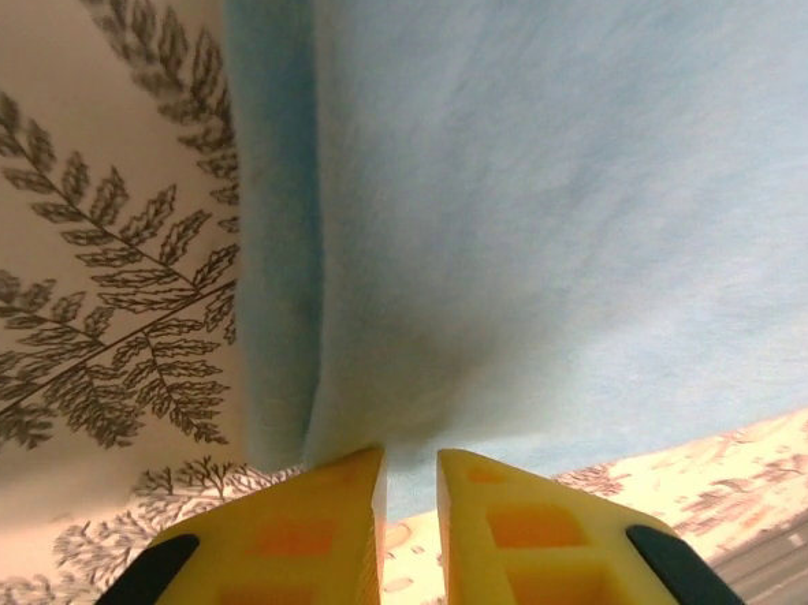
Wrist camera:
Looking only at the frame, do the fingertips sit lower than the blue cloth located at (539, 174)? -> yes
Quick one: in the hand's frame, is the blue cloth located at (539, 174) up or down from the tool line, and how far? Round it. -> 0.05 m up
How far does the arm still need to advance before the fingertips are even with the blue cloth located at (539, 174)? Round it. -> 0.01 m
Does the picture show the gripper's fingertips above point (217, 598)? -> yes
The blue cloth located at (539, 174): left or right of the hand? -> right
